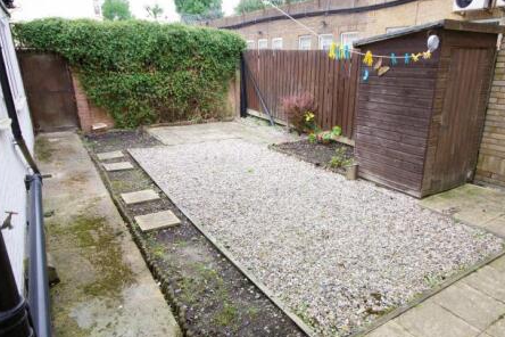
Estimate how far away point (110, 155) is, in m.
6.354
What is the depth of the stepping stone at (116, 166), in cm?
568.8
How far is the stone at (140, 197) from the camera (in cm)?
438.7
